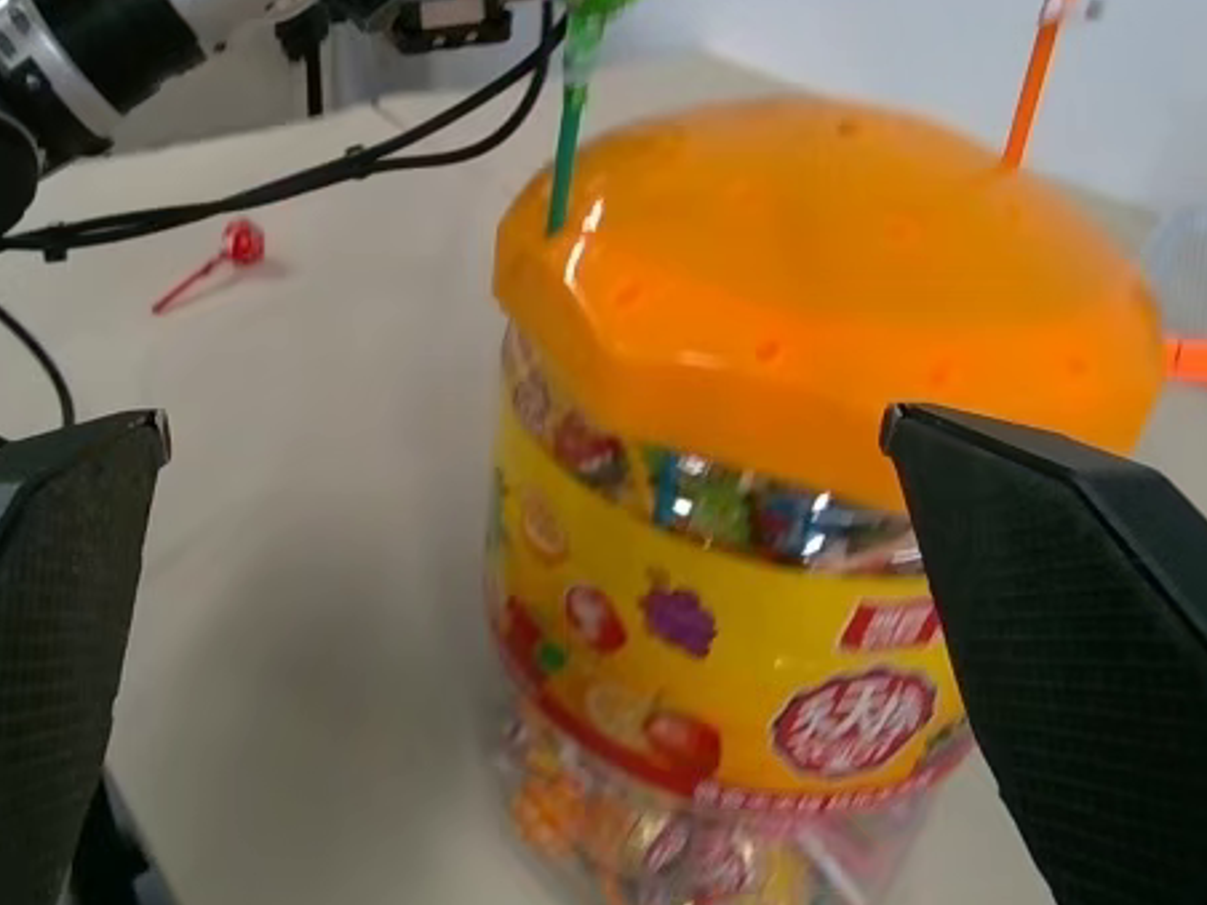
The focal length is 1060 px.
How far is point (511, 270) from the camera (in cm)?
24.2
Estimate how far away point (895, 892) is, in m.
0.32
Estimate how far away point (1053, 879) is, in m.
0.08
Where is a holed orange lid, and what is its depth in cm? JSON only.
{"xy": [775, 268], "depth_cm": 19.9}
